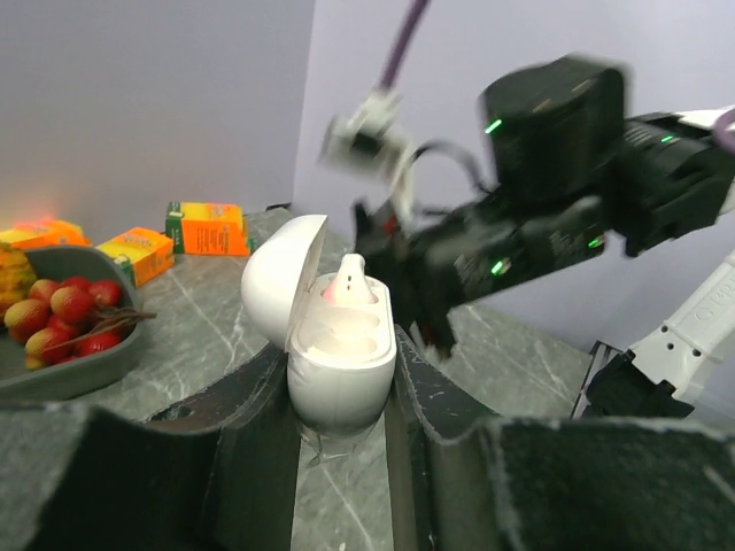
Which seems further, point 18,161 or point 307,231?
point 18,161

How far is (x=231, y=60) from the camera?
30.82 inches

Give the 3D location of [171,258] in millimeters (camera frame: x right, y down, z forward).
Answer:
(-317, -32, 731)

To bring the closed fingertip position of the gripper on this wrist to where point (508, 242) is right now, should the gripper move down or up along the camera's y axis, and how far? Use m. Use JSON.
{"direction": "up", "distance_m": 0.038}

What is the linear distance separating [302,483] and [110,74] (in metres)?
0.622

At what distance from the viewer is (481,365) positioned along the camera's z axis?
0.663 meters

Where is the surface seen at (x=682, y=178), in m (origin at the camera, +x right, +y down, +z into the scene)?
(0.177, -0.056, 0.248)

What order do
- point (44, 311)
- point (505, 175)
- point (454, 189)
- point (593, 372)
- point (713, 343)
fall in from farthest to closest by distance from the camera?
point (454, 189) > point (593, 372) > point (44, 311) > point (713, 343) > point (505, 175)

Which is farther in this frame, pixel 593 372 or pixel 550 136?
pixel 593 372

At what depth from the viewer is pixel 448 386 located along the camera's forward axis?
3.64 inches

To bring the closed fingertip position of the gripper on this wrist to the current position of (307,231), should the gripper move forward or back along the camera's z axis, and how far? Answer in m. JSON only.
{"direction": "back", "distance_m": 0.040}

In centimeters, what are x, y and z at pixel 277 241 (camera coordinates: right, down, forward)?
(-2.0, -0.8, 9.9)

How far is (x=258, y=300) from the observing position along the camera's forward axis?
0.091 meters

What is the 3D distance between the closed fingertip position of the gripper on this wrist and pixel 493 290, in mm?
149

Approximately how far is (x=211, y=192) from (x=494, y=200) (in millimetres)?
735

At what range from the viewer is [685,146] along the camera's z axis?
250mm

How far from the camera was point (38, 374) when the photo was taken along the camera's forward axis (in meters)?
0.426

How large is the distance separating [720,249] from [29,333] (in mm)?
888

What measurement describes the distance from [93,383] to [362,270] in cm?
48.0

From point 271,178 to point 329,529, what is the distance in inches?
29.77

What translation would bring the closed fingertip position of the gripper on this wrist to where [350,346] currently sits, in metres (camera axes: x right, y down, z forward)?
(0.003, -0.003, -0.049)

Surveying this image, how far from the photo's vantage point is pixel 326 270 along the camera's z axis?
820mm

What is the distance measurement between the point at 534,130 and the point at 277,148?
0.815m

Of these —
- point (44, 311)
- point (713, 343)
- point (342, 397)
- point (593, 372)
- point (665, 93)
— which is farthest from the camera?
point (593, 372)

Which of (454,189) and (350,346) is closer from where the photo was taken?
(350,346)

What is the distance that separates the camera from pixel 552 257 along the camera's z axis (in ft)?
0.872

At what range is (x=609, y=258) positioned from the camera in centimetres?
71.4
